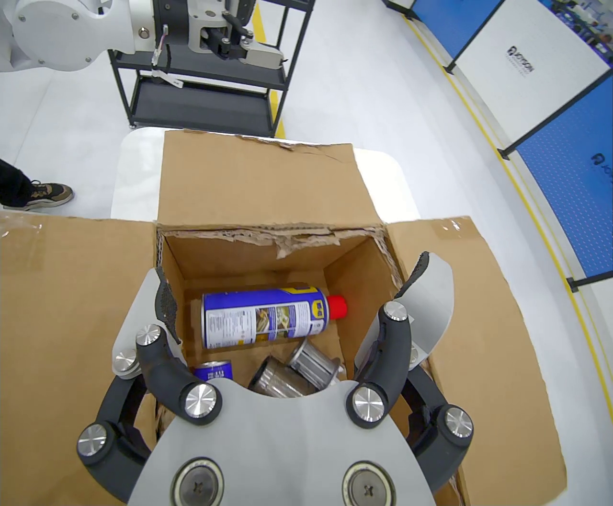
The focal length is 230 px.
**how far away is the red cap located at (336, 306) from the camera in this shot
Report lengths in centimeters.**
32.5 centimetres.

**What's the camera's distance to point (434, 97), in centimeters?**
222.6 centimetres.

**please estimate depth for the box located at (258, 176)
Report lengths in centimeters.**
24.2 centimetres.

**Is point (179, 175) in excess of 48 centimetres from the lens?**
Nope.

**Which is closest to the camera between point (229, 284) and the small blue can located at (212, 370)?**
The small blue can located at (212, 370).

